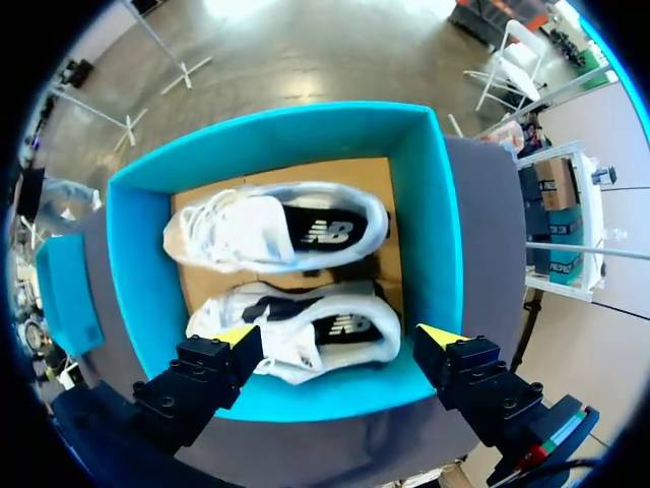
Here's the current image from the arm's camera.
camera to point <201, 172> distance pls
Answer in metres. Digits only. 0.220
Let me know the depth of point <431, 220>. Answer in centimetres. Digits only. 20.5
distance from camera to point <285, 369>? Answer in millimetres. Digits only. 203
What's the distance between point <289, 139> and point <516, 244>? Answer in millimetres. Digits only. 457
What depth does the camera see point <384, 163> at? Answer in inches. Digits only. 11.5
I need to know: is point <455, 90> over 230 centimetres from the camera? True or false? false
